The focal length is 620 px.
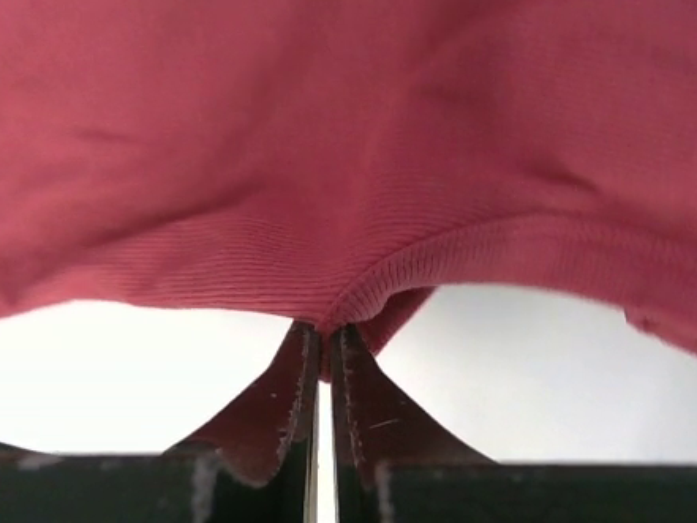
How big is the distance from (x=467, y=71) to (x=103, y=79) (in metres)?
0.108

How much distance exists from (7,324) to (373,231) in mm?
182

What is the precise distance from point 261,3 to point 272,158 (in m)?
0.043

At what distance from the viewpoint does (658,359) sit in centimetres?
20.3

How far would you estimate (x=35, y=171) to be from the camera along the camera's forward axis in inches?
8.11

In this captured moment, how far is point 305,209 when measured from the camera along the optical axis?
0.187m

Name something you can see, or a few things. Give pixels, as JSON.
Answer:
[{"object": "hem", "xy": [357, 293]}]

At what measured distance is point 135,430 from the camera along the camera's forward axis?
0.869 ft

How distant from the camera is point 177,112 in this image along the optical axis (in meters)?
0.187

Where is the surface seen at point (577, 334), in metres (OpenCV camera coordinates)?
(0.075, 0.024, 0.206)

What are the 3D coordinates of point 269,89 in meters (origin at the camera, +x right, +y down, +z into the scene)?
(-0.023, -0.049, 0.179)

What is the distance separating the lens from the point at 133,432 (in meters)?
0.265

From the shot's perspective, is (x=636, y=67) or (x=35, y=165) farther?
(x=35, y=165)

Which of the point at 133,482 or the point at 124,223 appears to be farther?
the point at 124,223

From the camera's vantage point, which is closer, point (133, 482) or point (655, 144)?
point (133, 482)

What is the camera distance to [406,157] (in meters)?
0.178

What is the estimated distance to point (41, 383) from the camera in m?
0.269

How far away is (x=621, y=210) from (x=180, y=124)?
0.421 ft
